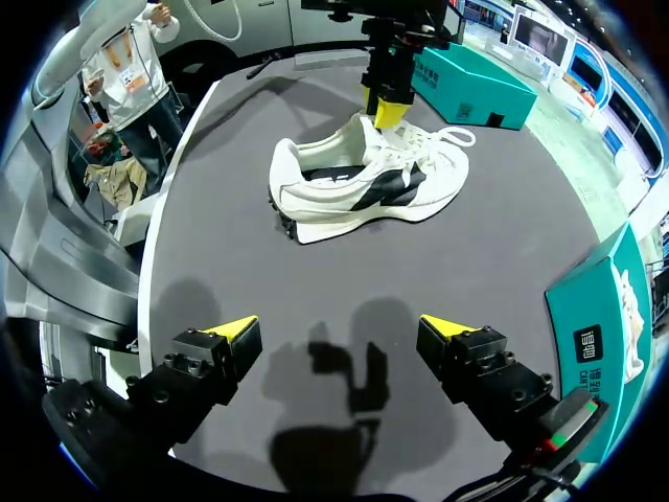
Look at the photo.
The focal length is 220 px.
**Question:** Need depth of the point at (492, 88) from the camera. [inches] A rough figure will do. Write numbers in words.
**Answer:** Twelve inches.

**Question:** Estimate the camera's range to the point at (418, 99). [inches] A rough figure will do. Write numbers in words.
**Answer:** Eighteen inches.

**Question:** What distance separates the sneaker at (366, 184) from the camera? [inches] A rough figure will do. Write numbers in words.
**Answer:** Nine inches.

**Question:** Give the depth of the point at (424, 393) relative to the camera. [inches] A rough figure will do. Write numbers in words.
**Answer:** Eight inches.

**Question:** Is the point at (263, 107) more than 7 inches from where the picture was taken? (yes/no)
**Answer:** Yes.

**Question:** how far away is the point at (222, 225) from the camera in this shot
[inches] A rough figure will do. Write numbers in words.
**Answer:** Twelve inches.

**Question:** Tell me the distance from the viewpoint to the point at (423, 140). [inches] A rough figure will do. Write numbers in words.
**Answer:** Ten inches.

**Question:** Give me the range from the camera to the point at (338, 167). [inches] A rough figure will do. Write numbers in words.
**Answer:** Eleven inches.

